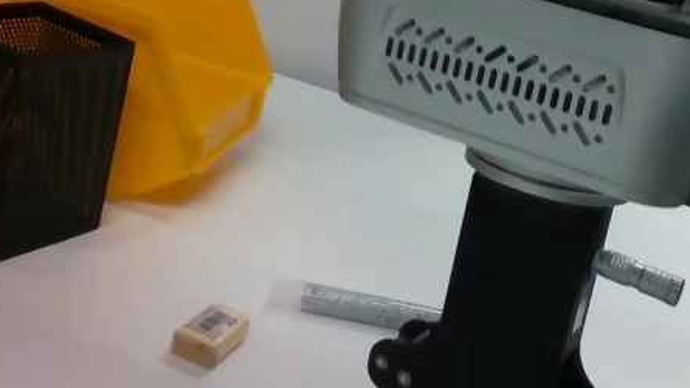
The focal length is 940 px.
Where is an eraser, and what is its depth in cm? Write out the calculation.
Pixel: (213, 332)
Edge pixels: (183, 359), (235, 312)
Size in the image = √((235 − 183)² + (359 − 312)²) = 70 px
Real size ≈ 3.2 cm
Distance = focal length × real size ÷ size in the image = 940 × 3.2 ÷ 70 = 43.0 cm
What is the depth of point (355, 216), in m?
0.630
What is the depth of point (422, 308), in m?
0.509
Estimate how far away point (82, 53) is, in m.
0.468
